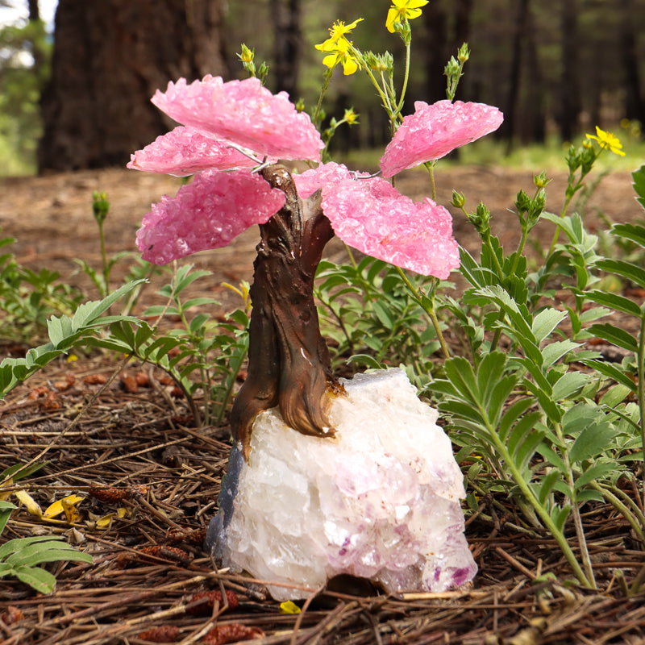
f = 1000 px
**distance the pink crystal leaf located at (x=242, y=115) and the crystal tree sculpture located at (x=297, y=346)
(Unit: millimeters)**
95 millimeters

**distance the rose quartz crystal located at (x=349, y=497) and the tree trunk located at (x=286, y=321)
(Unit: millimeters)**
72 millimeters

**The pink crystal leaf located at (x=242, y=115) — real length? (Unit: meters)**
0.061 meters

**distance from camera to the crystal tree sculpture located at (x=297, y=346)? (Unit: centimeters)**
39.3 centimeters

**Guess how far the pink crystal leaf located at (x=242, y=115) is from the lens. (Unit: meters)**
0.348 meters

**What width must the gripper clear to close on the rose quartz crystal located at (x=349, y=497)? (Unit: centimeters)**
9.7 centimeters

